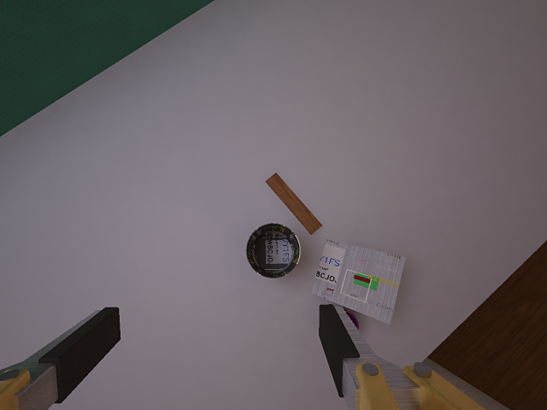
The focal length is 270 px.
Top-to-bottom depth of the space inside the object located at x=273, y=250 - 0.10 m
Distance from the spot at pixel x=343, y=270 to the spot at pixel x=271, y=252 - 0.13 m
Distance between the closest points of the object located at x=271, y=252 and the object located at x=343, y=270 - 0.05 m
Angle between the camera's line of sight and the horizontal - 78°
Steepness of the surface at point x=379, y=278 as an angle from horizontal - 39°
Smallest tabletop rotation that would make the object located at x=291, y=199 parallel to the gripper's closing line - 51°
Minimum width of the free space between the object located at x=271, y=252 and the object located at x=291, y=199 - 0.04 m
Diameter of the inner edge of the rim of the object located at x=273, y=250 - 0.08 m
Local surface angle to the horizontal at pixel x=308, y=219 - 0°
